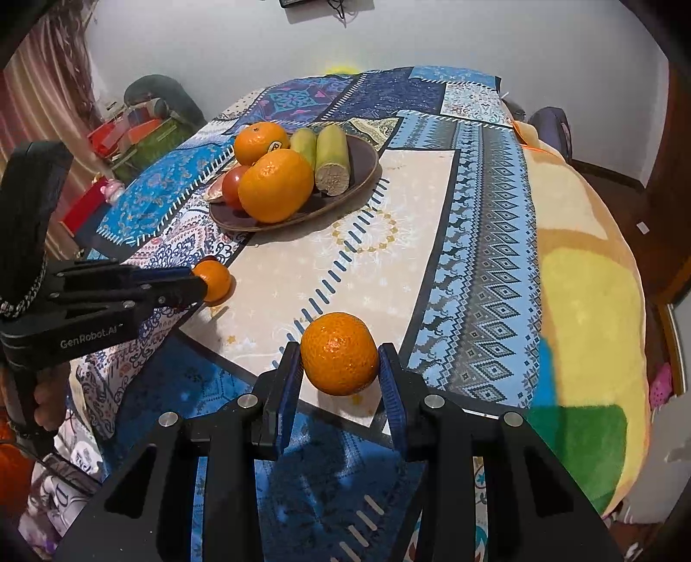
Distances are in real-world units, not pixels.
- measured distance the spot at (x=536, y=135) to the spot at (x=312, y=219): 39.4cm
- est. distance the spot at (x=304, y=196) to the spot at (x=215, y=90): 154.4cm
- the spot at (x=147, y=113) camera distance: 100.4cm
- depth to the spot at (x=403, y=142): 30.2cm
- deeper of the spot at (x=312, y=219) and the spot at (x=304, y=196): The spot at (x=312, y=219)
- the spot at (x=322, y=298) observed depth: 18.4cm
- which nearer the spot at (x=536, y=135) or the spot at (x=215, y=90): The spot at (x=536, y=135)
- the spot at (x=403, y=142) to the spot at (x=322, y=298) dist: 24.4cm
